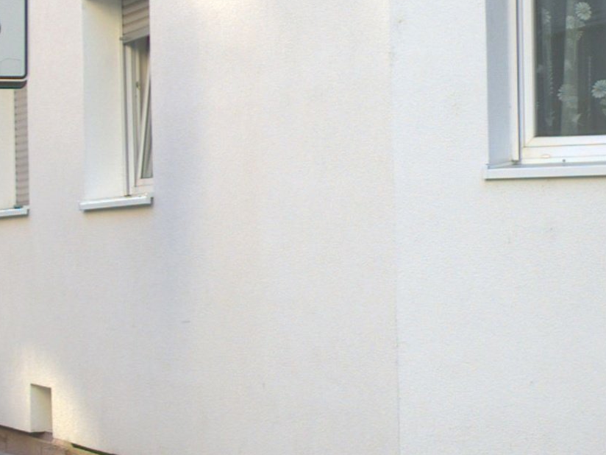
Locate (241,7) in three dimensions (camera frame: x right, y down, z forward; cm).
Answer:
(-33, -116, 1341)

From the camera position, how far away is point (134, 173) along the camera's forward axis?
16213mm

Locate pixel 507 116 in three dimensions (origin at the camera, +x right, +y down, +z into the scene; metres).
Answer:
(0.88, -0.47, 10.89)

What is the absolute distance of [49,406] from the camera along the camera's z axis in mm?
17789

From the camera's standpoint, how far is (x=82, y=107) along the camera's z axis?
1676cm

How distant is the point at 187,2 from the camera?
47.1ft

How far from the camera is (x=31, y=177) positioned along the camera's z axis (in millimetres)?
19155

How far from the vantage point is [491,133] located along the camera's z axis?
10910 millimetres

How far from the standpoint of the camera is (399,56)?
439 inches

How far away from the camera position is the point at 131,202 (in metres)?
16.2

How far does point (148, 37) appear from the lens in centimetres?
1620

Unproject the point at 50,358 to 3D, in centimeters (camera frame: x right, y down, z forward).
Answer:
(-178, 91, 1772)
